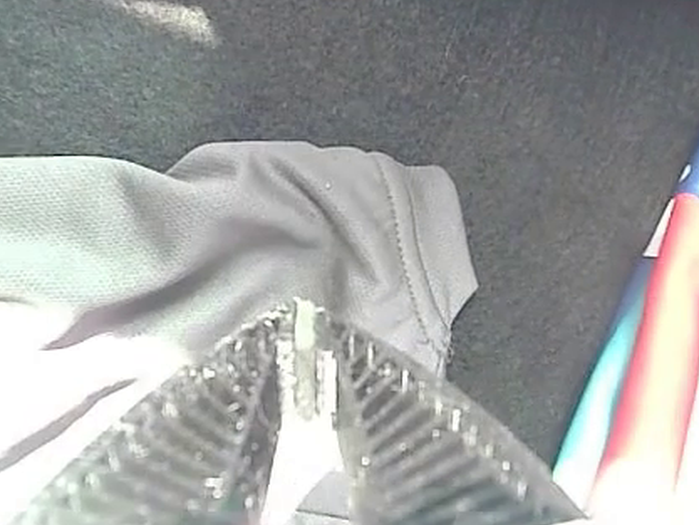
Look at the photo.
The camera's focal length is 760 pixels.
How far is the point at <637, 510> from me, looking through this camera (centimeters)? 23.8 cm.
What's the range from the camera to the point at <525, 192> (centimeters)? 26.7 cm.
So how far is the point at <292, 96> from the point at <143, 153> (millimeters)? 54 mm.
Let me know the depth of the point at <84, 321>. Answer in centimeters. 25.4 cm.
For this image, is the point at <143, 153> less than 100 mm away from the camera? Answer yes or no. No.
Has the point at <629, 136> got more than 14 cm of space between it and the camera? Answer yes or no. Yes.
